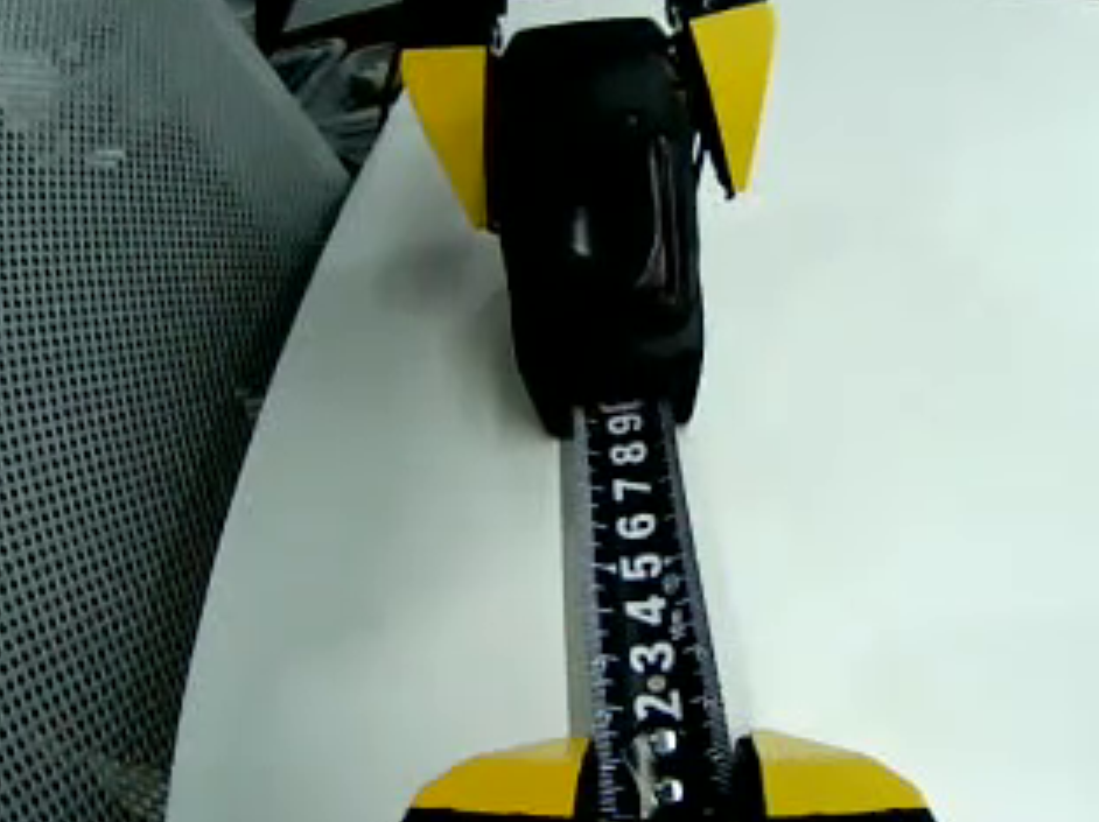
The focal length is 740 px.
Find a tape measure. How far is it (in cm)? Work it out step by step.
Location: (656, 680)
Opposite edges: (581, 625), (706, 614)
Size in pixels = √((706 − 581)² + (625 − 614)²) = 125 px
Actual size ≈ 2.3 cm
Depth = focal length × actual size / size in pixels = 740 × 2.3 / 125 = 13.6 cm
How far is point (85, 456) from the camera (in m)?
0.15
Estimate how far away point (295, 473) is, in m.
0.18
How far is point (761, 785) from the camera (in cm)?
8.9
